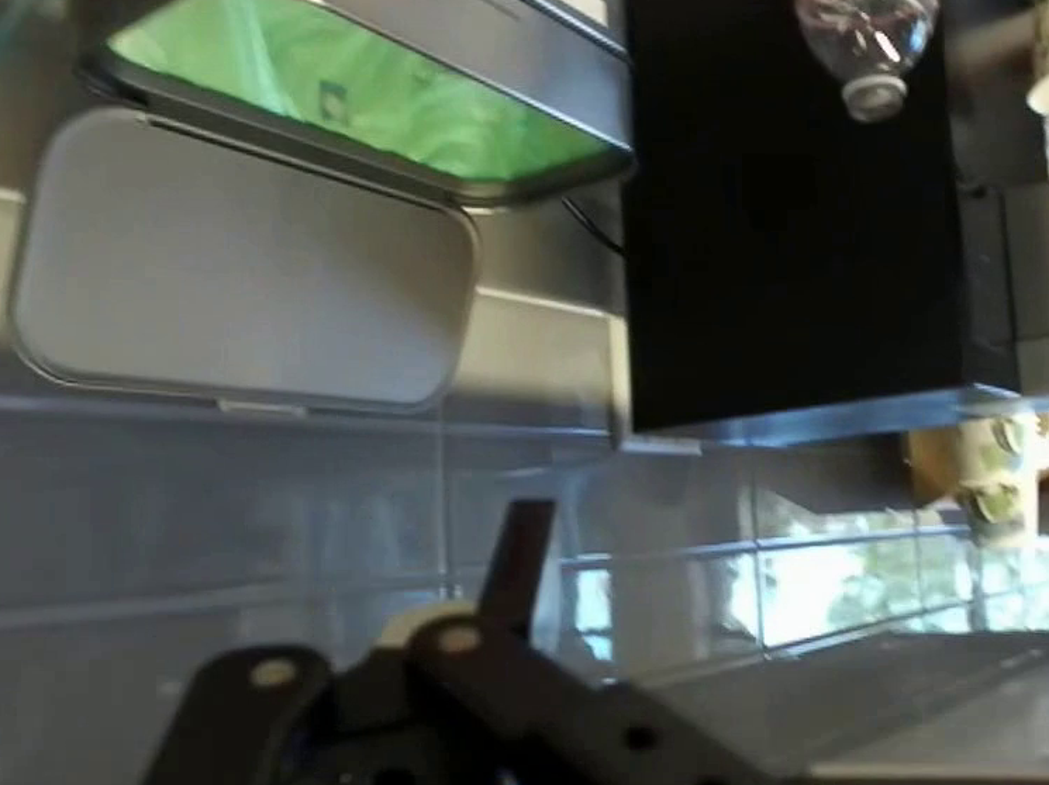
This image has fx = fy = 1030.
After a quarter turn to the right, which edge would the lid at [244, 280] be closer to, the top or bottom?
A: bottom
B: top
B
Pulling the lid toward the side edge of the photo it's closest to: right or left?
A: right
B: left
B
